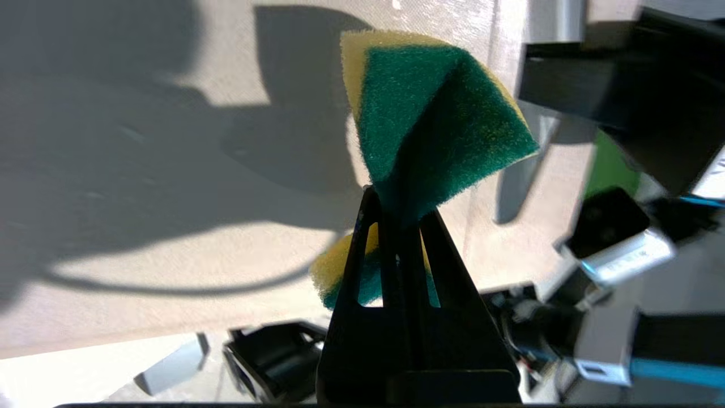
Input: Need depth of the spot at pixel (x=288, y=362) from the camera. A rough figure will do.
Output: roughly 80 centimeters
